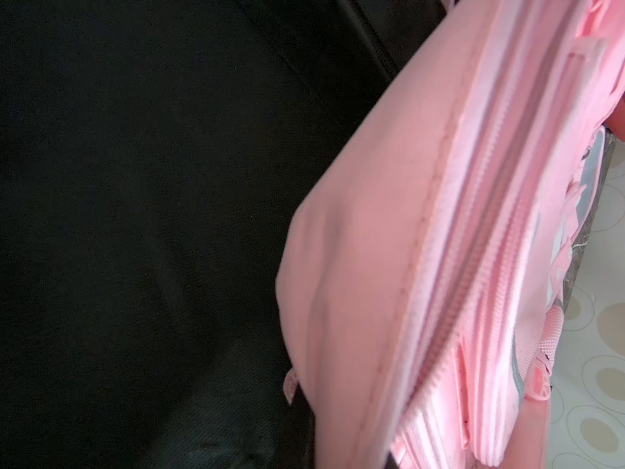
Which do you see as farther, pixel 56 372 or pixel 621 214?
pixel 621 214

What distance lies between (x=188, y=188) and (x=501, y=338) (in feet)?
0.366

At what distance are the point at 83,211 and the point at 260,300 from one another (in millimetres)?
67

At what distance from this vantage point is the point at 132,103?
8.7 centimetres

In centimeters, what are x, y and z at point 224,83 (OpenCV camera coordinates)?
(-3.2, -5.3, 10.1)

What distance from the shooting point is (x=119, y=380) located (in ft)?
0.297

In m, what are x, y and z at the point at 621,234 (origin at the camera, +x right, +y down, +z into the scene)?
(0.663, 0.000, 0.513)

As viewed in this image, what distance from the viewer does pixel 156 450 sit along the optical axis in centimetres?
9.5

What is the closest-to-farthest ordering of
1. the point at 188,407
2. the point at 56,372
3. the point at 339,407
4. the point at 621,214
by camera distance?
the point at 339,407, the point at 56,372, the point at 188,407, the point at 621,214

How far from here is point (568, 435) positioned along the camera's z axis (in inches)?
22.17

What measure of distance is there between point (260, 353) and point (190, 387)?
29 millimetres

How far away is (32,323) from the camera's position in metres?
0.078

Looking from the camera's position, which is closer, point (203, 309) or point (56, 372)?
point (56, 372)

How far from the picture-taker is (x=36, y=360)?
0.079 meters

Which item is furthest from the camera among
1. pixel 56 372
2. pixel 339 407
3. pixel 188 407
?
pixel 188 407

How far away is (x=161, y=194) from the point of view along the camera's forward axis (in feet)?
0.310

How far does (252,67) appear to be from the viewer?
0.106 m

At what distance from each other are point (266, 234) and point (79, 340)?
6.7 cm

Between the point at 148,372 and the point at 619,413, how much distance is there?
2.825ft

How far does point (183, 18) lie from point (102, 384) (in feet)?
0.376

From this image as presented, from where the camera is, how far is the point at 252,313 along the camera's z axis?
0.386 ft

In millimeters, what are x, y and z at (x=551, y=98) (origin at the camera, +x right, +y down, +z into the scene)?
(51, -27, 52)

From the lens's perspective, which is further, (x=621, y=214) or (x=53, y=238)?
(x=621, y=214)
